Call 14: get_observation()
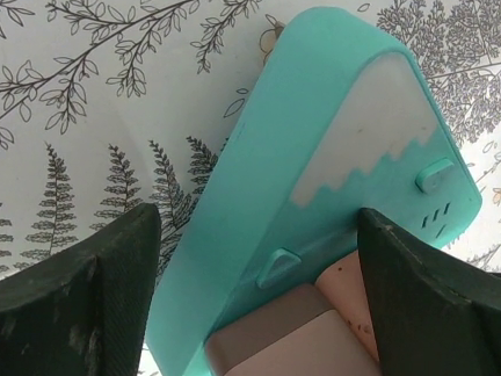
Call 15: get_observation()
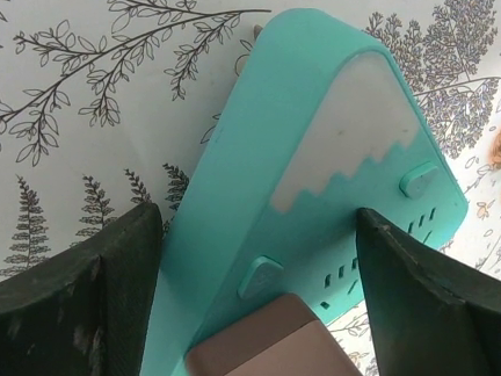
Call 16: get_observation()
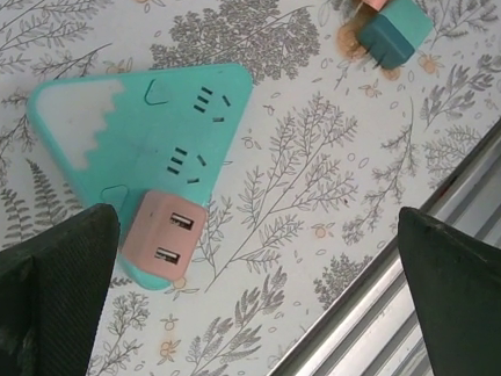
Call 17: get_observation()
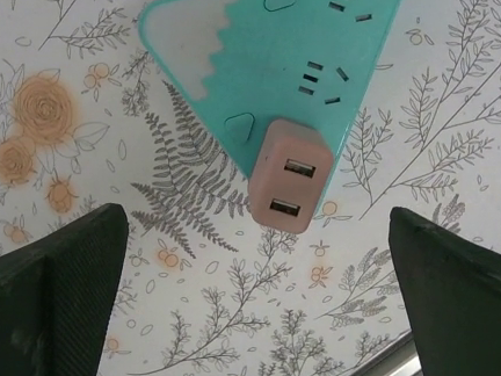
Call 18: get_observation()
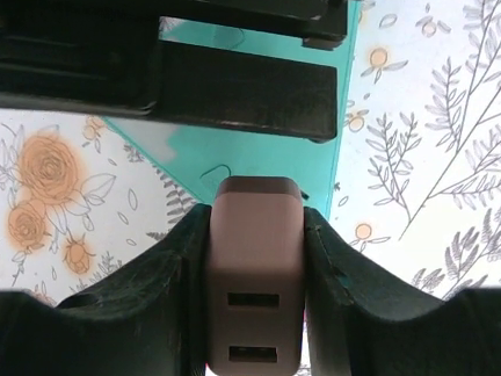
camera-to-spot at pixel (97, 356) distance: 0.052 meters
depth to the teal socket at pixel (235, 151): 0.205 meters
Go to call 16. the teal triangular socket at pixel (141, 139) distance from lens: 0.265 meters
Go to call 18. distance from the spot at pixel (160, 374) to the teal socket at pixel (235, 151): 0.134 meters
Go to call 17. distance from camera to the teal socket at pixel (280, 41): 0.215 meters
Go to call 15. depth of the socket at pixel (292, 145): 0.114 meters
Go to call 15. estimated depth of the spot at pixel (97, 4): 0.120 meters
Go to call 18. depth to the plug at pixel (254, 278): 0.110 meters
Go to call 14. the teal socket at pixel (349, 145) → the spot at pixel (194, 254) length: 0.059 meters
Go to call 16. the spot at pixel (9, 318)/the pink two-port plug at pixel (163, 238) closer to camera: The spot at pixel (9, 318)
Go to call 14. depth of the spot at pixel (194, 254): 0.144 meters
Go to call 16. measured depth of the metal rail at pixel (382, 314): 0.348 meters
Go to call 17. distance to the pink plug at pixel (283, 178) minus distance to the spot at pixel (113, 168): -0.100 meters
